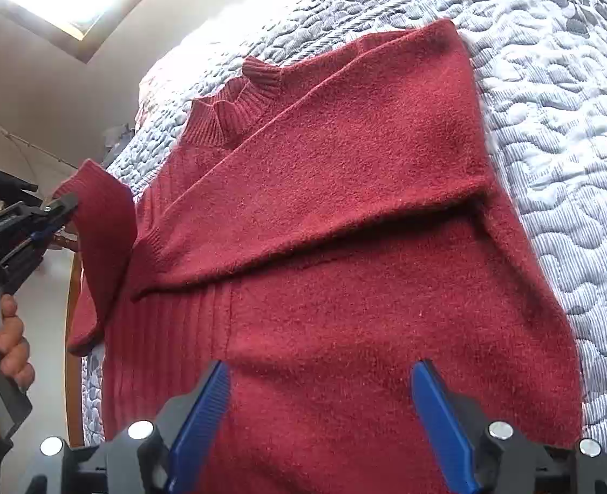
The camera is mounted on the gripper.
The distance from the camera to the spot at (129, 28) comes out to 143 centimetres.
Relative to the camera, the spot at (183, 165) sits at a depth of 38 centimetres.
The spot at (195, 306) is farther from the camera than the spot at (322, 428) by 11 centimetres.
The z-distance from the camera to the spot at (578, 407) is 11 centimetres.
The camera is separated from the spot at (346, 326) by 20 centimetres.
